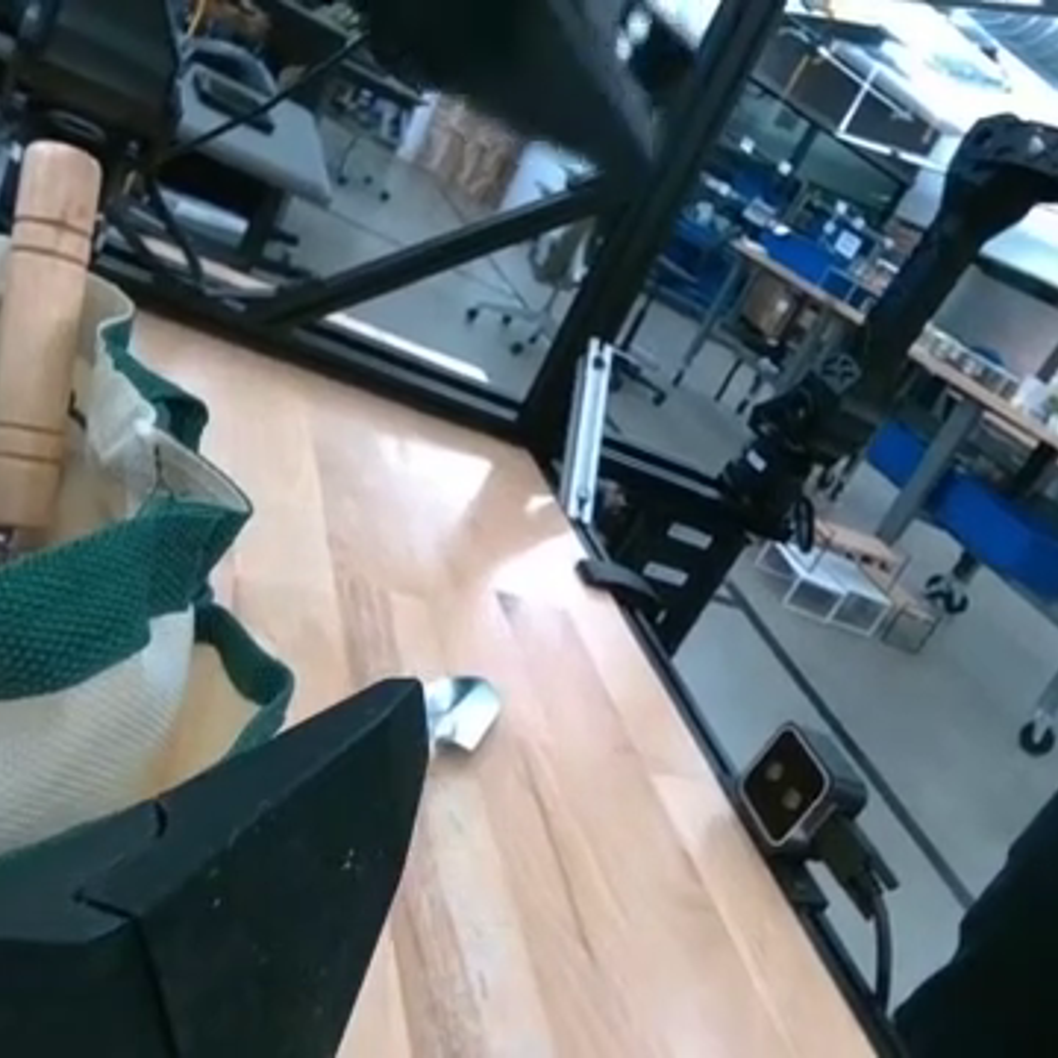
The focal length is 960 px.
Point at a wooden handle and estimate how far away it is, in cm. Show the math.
Position in the image: (60, 177)
Edges: (12, 537), (64, 144)
Size in the image = √((64 − 12)² + (537 − 144)²) = 396 px
Real size ≈ 9.2 cm
Distance = focal length × real size / size in the image = 960 × 9.2 / 396 = 22.3 cm
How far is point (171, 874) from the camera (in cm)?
6.3
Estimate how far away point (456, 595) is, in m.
0.498
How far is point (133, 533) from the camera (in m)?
0.132
